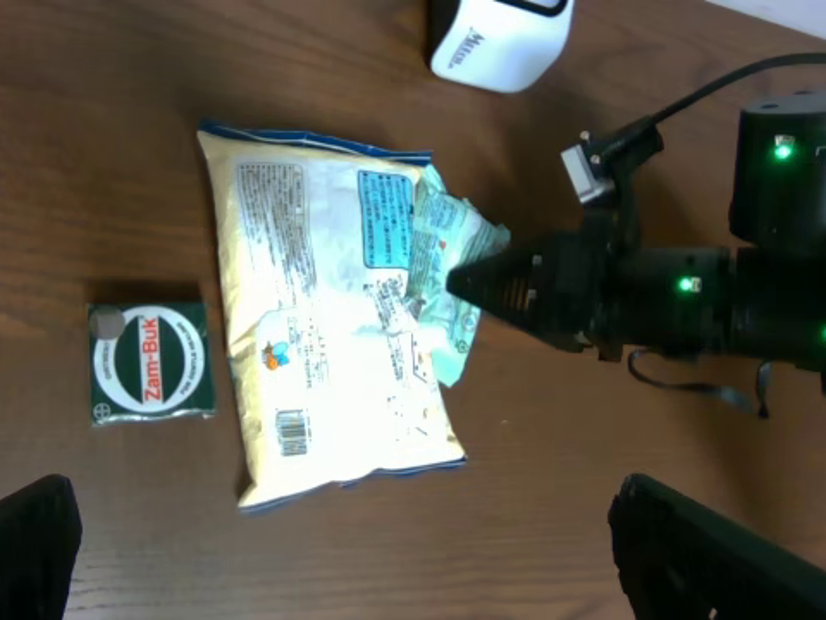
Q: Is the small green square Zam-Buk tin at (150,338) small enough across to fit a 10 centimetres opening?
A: Yes.
